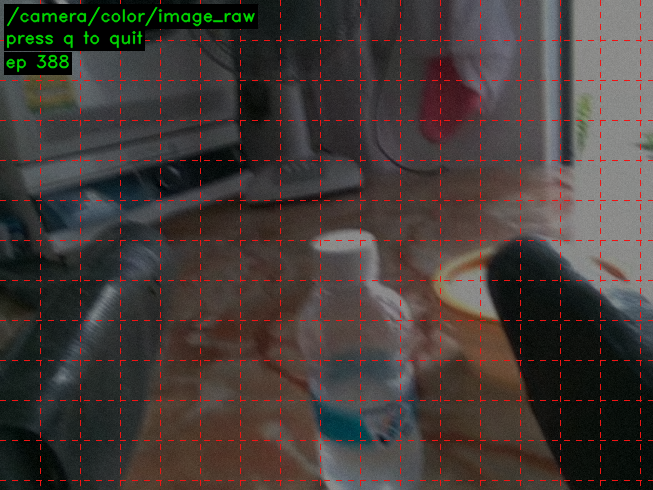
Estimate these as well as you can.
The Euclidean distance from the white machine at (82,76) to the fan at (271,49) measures 37.9 cm.
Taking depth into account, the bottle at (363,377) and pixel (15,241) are 98.4 cm apart.
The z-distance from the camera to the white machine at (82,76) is 97.4 cm.
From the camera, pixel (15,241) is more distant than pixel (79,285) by 90.6 cm.
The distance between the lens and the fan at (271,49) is 95.8 cm.
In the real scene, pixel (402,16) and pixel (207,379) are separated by 91.2 cm, point to point.
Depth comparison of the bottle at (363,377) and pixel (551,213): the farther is pixel (551,213).
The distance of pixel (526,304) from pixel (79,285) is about 7.4 cm.
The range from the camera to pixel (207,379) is 39.9 cm.
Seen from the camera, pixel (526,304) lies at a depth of 9.1 cm.
